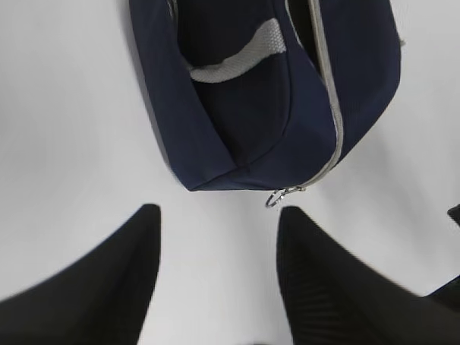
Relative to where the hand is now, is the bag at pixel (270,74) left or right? Right!
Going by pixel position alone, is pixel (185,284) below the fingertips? Yes.
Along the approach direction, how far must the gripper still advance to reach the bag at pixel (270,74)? 11.1 centimetres or so.
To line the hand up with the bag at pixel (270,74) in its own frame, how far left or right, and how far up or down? It's 2.7 centimetres right and 3.7 centimetres up.
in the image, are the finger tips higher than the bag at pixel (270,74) No.
